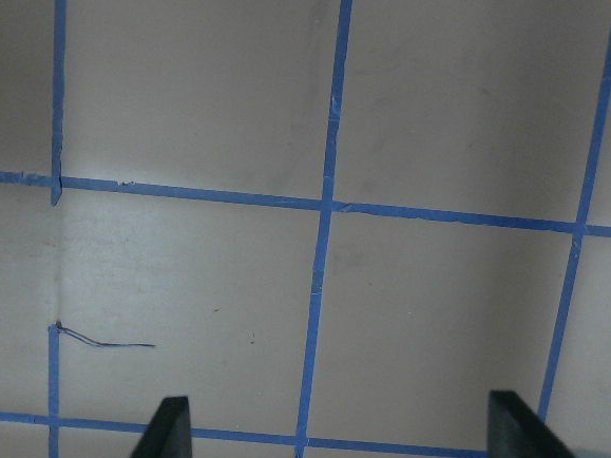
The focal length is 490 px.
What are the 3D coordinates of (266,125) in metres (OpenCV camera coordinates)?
(-0.035, -0.092, 0.435)

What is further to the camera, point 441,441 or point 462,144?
point 441,441

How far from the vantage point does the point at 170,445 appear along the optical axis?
0.407ft

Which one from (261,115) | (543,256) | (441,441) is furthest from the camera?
(441,441)

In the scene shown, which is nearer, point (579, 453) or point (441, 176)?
point (441, 176)

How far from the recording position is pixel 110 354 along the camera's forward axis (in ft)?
1.546

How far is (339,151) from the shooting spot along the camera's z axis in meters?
0.441

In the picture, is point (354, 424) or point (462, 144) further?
point (354, 424)

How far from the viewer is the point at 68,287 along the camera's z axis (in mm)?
458

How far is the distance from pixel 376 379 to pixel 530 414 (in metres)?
0.369

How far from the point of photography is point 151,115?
0.431 meters

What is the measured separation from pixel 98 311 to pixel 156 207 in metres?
0.117

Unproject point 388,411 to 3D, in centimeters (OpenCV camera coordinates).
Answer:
(8.3, 18.2, 49.0)

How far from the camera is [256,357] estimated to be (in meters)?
0.476

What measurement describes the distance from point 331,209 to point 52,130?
0.850 ft

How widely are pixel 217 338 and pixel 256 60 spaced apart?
259 mm

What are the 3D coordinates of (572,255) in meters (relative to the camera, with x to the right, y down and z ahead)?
(0.252, 0.025, 0.465)

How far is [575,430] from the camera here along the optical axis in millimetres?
499

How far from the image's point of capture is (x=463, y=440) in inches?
19.60

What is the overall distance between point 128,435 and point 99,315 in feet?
0.422

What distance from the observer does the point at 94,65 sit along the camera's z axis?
422 mm

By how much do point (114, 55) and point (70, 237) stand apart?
0.169 meters

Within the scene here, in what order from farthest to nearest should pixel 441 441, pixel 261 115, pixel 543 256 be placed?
pixel 441 441 > pixel 543 256 > pixel 261 115
